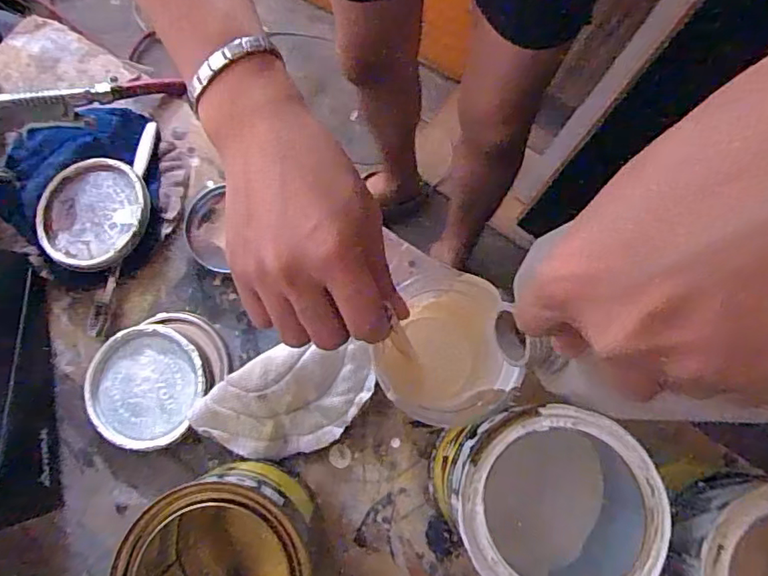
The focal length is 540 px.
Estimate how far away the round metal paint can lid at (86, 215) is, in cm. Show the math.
Edges: (35, 216), (149, 216)
True size ≈ 9.4 cm
Size in the image = 149 − 35 = 114 px
Distance from the camera = focal length × true size ÷ size in the image = 540 × 9.4 ÷ 114 = 44.5 cm
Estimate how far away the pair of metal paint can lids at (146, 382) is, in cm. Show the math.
Edges: (85, 373), (228, 373)
True size ≈ 11.1 cm
Size in the image = 228 − 85 = 143 px
Distance from the camera = focal length × true size ÷ size in the image = 540 × 11.1 ÷ 143 = 41.9 cm
